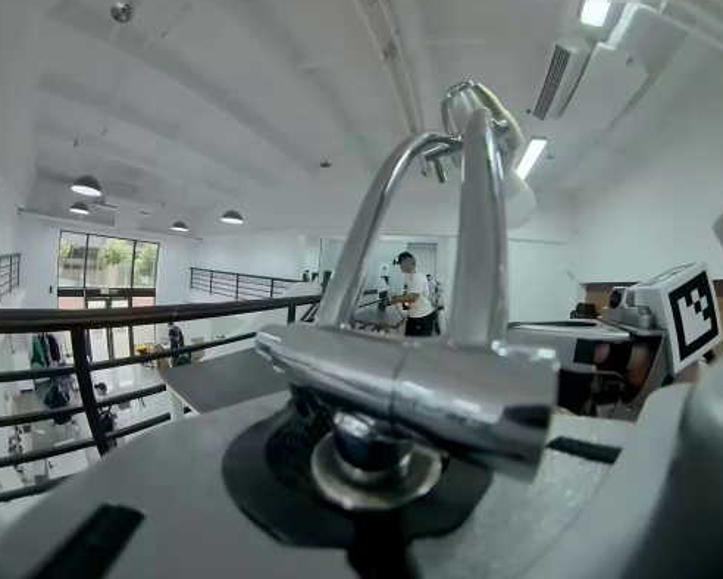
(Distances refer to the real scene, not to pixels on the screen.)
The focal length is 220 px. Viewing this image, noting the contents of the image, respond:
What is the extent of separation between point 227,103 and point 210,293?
6.147 metres

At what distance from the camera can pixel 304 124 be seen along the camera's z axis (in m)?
3.107

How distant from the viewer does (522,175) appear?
8.673 ft

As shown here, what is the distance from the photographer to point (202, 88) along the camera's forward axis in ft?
6.510

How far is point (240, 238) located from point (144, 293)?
4.465 m

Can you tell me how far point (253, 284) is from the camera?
20.265 feet

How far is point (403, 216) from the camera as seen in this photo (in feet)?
14.930

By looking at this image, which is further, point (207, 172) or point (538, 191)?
point (207, 172)

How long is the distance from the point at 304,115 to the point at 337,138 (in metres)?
0.800

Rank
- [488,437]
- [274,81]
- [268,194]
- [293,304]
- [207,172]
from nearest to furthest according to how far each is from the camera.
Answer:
[488,437] < [293,304] < [274,81] < [207,172] < [268,194]

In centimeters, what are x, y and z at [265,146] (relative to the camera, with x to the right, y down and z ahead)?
(-195.3, -293.8, 376.2)

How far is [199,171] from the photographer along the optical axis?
14.209 feet

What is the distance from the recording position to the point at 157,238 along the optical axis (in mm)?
5991

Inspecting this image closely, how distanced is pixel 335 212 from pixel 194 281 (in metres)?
6.142

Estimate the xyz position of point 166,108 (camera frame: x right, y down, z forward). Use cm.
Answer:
(-314.5, -292.7, 213.5)

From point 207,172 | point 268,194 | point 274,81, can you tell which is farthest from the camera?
point 268,194

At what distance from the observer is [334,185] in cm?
507.8

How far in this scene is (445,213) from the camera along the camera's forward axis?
165.49 inches

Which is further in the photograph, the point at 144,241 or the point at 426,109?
the point at 144,241

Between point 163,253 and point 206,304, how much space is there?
8.356m

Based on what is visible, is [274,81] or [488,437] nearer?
[488,437]

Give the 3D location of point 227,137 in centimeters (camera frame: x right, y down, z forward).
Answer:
(-260.8, -296.3, 330.9)

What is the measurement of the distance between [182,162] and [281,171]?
247.2 cm
